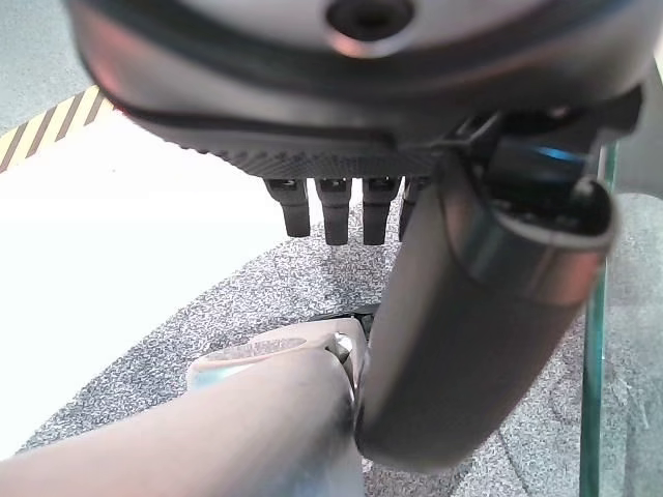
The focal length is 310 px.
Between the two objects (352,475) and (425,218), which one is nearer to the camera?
(425,218)

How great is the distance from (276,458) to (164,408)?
29 millimetres

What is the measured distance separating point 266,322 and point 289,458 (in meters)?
0.431

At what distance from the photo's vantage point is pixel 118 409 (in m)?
0.449

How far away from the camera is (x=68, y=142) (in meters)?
0.548

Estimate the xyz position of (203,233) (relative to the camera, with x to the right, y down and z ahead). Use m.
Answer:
(-0.233, -0.045, 0.515)

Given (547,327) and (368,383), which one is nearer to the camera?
(547,327)

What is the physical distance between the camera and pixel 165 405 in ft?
0.245

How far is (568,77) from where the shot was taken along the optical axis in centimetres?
5.0

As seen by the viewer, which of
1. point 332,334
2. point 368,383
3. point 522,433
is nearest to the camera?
point 368,383

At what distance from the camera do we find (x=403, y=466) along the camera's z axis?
9.2 centimetres

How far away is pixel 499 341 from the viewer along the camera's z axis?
0.207ft

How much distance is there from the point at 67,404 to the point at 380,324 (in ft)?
1.889

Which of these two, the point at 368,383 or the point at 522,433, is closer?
the point at 368,383

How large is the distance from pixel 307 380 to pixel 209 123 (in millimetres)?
82

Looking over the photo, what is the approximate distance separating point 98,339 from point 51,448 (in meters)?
0.528

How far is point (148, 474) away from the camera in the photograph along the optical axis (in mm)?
53

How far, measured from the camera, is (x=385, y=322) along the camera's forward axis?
0.080 m

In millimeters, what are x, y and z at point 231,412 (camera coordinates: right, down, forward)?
(-27, 36, 74)

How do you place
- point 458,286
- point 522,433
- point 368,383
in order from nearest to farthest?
point 458,286 → point 368,383 → point 522,433

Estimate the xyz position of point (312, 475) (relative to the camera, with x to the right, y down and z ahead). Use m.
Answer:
(-0.008, 0.051, 0.075)

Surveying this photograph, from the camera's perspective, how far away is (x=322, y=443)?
8.6 cm

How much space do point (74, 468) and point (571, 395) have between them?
59.4 cm
